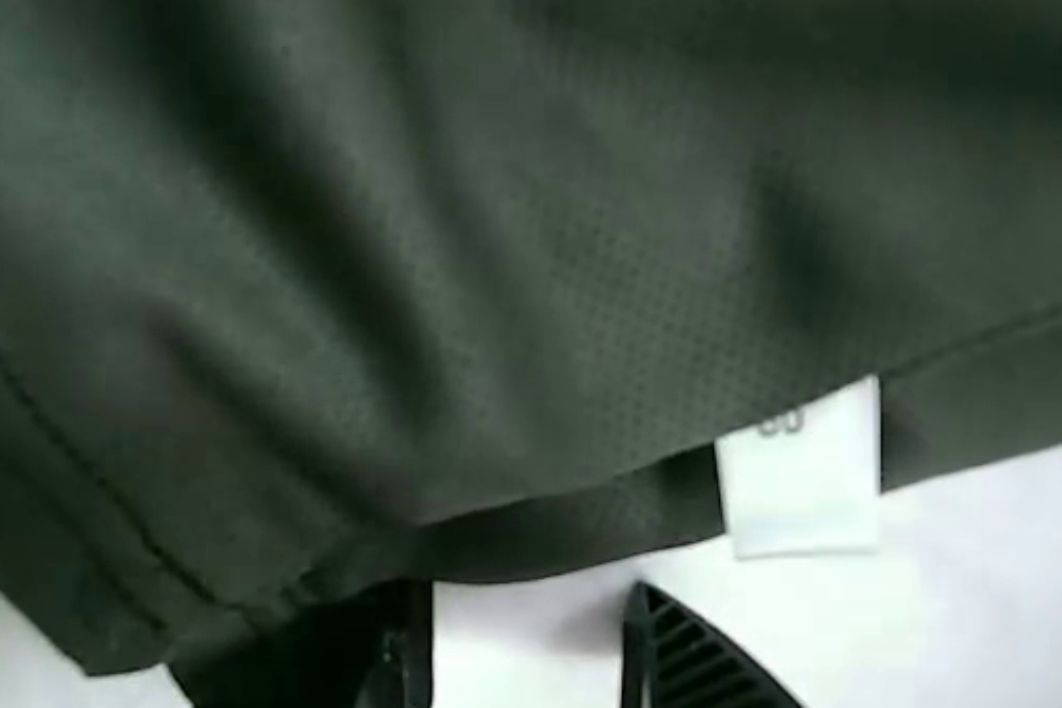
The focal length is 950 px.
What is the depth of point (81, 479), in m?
0.107
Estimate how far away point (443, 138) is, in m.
0.094
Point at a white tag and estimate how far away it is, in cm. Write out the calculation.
Pixel: (801, 470)
Edges: (720, 472), (880, 463)
Span in the image = sqrt((880 - 720)**2 + (472 - 463)**2) = 160 px
Physical span ~ 1.8 cm
Distance = focal length * physical span / span in the image = 950 * 1.8 / 160 = 10.7 cm
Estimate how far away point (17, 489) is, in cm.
10.9
